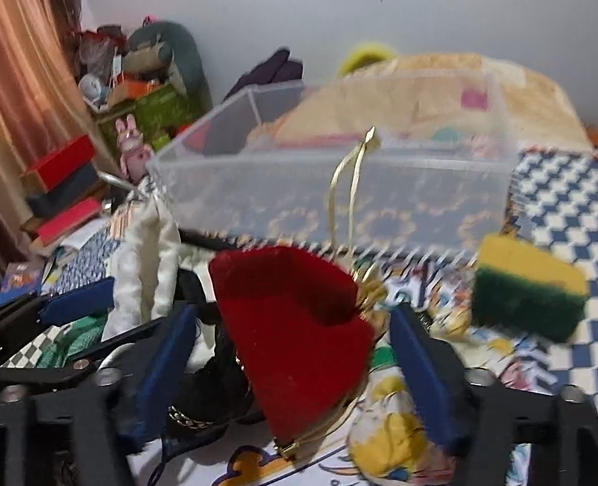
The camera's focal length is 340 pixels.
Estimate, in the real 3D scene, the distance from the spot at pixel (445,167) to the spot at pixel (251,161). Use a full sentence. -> Taking depth into account, the spot at pixel (445,167) and the spot at pixel (251,161) are 114 millimeters apart.
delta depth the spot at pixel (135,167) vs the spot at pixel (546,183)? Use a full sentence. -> The difference in camera distance, the spot at pixel (135,167) minus the spot at pixel (546,183), is 871 millimeters.
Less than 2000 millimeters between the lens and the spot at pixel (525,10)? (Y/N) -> Y
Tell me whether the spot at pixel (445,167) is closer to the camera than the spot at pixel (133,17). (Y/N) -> Y
